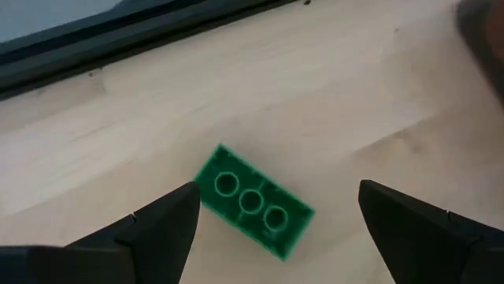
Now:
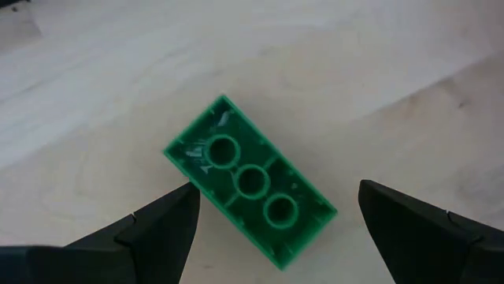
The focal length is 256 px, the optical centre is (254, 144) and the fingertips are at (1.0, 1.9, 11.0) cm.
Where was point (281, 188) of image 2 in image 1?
[272, 202]
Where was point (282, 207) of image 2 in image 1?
[277, 216]
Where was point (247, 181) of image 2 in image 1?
[248, 201]
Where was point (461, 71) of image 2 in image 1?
[414, 125]
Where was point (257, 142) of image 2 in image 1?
[250, 173]
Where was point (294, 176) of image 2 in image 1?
[279, 192]
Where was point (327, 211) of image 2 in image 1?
[309, 212]
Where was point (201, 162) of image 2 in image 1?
[213, 193]
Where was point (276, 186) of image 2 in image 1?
[269, 201]
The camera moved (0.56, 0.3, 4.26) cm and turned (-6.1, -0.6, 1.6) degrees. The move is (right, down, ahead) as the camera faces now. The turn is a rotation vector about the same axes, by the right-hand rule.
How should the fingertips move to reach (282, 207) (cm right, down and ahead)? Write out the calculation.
Same point in image 1: (277, 216)
Lens distortion: small, but there's too little parallax to triangulate reliably
Depth: about 10.7 cm
Right of the camera = (x - centre x) * depth / focal length = (282 - 254) * 10.7 / 256 = 1.2 cm
Down from the camera = (y - centre y) * depth / focal length = (207 - 144) * 10.7 / 256 = 2.6 cm
From the fingertips = (right, down, depth) - fingertips = (1.2, 2.6, 10.7) - (1.0, 1.9, 11.0) = (0.2, 0.7, -0.3) cm
Between the fingers? yes
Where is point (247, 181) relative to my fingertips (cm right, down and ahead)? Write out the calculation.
Same point in image 1: (248, 201)
Lens distortion: small
Corrected for the turn = (248, 201) rotated by (6.1, 0.6, -1.6) degrees = (252, 173)
Disparity in y = 173 - 181 = -8 px, too small to triangulate
Depth: about 10.5 cm
Right of the camera = (x - centre x) * depth / focal length = (247 - 254) * 10.5 / 256 = -0.3 cm
Down from the camera = (y - centre y) * depth / focal length = (181 - 144) * 10.5 / 256 = 1.5 cm
From the fingertips = (right, down, depth) - fingertips = (-0.3, 1.5, 10.5) - (1.0, 1.9, 11.0) = (-1.3, -0.4, -0.5) cm
Between the fingers? yes
